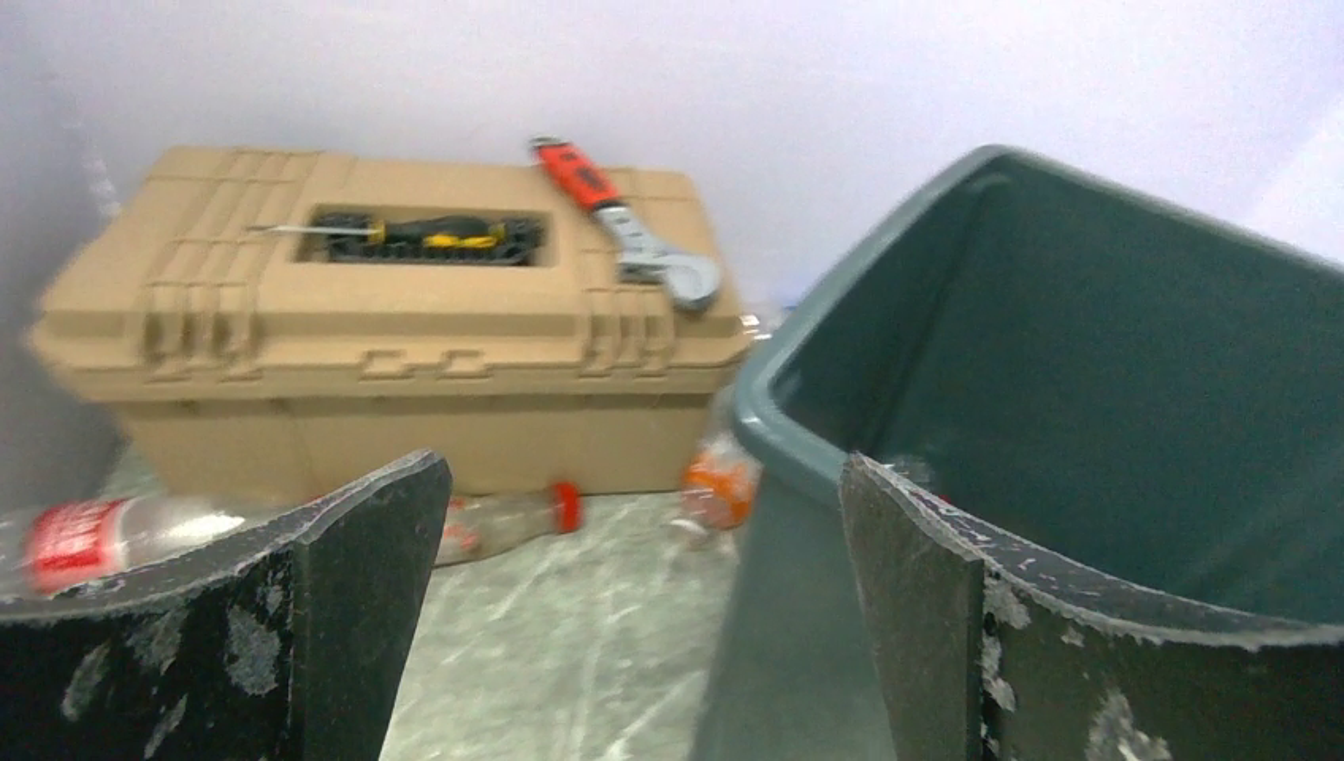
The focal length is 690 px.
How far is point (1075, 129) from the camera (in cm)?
69.0
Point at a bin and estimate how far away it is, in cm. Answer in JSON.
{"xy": [1110, 397], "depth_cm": 42.4}
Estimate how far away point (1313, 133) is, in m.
0.729
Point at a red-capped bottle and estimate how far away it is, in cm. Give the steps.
Position in the image: (507, 516)
Edge pixels: (505, 495), (513, 549)
Size in pixels = √((513 - 505)² + (549 - 495)²) = 55 px
Physical size ≈ 4.4 cm
Depth = focal length · physical size / size in pixels = 690 · 4.4 / 55 = 55.2 cm
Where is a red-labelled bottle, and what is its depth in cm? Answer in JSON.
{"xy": [111, 536], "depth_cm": 45.3}
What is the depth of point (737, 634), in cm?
29.5
